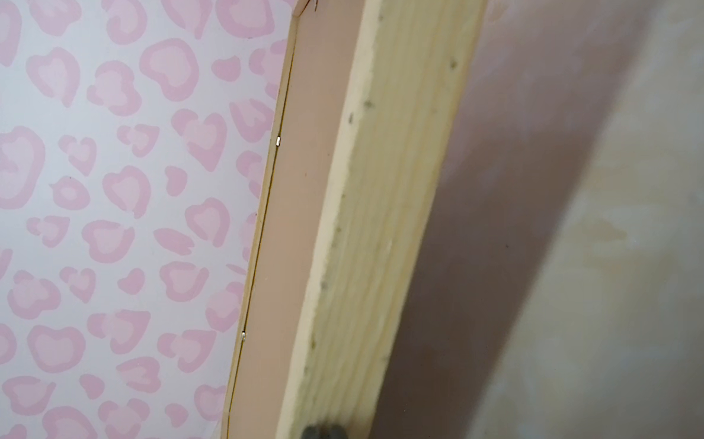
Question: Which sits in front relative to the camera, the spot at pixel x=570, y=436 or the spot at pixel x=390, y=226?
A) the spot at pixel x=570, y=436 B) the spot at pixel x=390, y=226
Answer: B

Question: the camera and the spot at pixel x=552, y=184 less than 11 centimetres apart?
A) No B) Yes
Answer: A

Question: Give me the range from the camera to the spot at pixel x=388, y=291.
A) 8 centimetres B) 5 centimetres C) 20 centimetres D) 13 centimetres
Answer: A

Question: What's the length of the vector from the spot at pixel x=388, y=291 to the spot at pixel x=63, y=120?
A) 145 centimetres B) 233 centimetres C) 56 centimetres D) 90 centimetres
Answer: C

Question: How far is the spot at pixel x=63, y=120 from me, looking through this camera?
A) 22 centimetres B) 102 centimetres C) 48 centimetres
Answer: C

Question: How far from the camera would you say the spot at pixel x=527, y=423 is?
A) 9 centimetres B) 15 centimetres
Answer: B

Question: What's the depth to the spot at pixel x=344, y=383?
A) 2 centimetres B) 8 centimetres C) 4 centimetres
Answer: B

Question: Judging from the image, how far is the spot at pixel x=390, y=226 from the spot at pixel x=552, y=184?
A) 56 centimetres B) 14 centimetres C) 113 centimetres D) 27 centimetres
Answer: B

